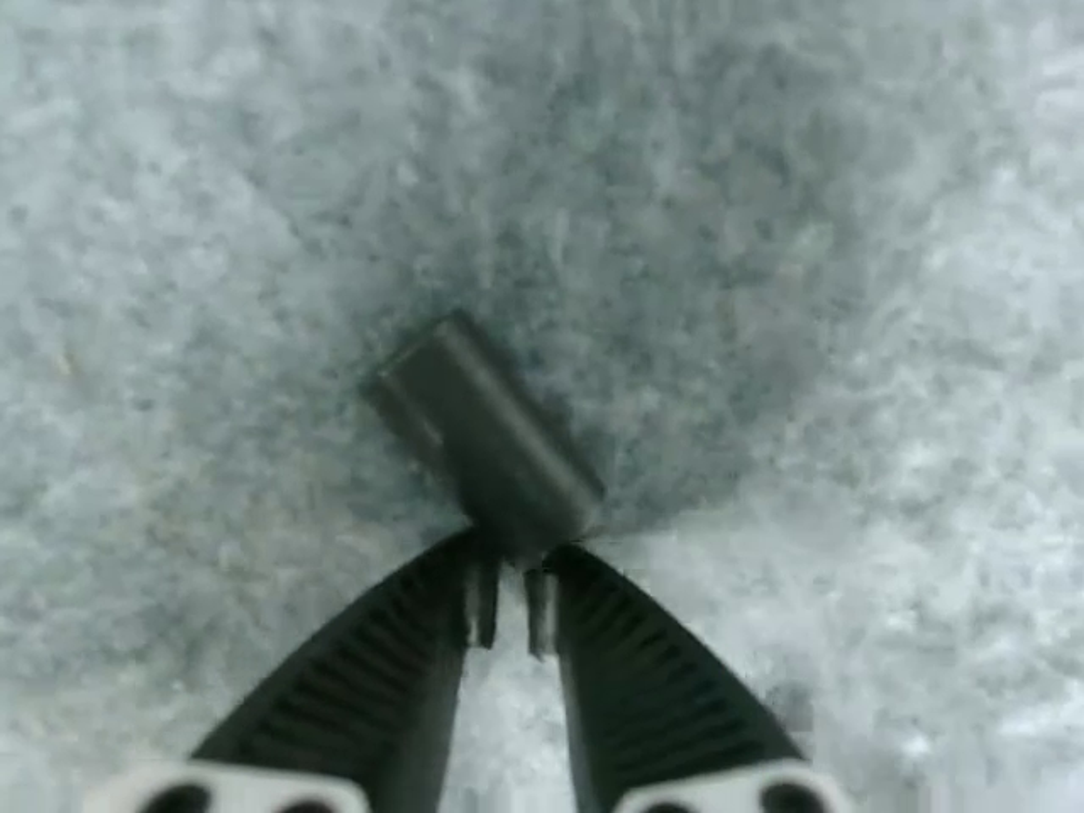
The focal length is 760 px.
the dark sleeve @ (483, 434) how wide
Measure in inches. 0.7 in.
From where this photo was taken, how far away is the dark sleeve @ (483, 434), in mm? 106 mm.
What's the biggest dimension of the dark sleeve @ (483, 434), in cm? 3.5 cm.
